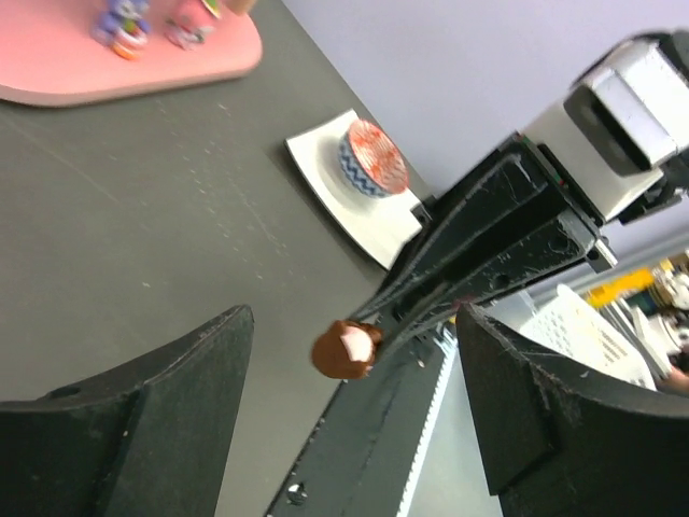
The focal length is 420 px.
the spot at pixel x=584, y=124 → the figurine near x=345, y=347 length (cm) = 15
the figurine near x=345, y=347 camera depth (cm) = 20
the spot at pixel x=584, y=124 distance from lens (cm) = 18
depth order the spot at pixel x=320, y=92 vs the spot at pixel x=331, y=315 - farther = spot at pixel x=320, y=92
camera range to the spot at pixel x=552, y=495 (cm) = 7
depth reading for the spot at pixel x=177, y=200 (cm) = 39
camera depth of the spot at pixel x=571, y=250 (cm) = 19
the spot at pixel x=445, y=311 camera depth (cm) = 22
